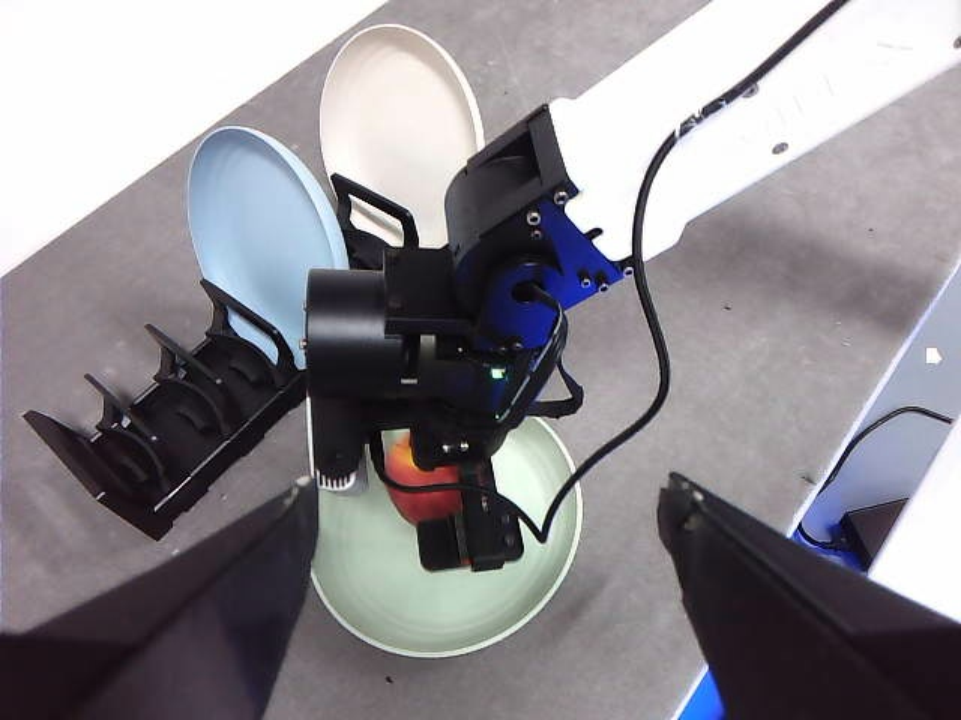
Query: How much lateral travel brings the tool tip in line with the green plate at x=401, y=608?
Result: left by 2.5 inches
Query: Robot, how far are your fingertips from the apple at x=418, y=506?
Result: 12.6 inches
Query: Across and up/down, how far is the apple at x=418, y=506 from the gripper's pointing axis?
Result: left by 1.9 inches, down by 6.8 inches
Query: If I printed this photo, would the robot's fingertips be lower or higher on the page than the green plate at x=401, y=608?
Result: higher
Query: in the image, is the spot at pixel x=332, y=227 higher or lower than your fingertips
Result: higher
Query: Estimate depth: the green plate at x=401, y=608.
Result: 18.8 inches
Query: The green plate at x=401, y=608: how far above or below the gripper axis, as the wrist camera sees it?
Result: down by 10.1 inches
